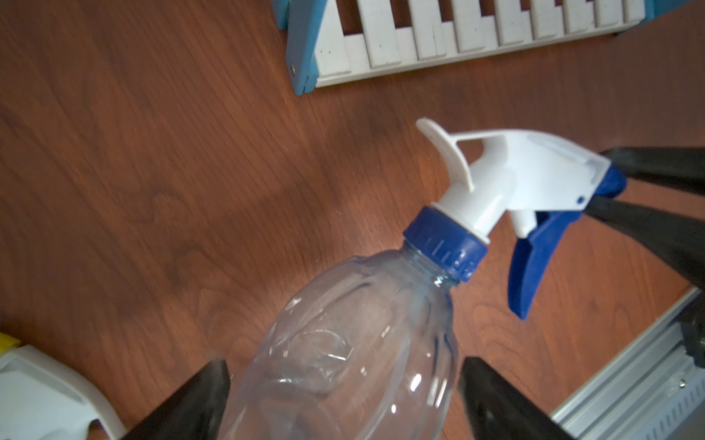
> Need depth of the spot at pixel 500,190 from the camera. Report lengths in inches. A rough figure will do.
Roughly 4in
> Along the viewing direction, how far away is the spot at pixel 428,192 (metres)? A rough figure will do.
Roughly 0.19m
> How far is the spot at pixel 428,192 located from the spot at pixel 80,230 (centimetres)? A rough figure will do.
Roughly 21cm
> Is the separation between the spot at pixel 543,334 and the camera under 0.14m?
No
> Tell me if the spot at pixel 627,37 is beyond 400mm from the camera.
No
